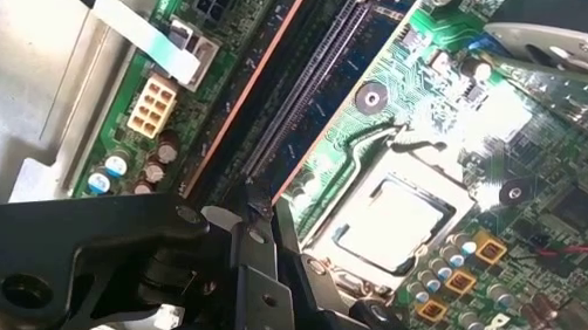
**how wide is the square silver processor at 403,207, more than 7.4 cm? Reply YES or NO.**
NO.

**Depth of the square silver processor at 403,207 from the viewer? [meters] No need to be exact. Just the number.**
0.19

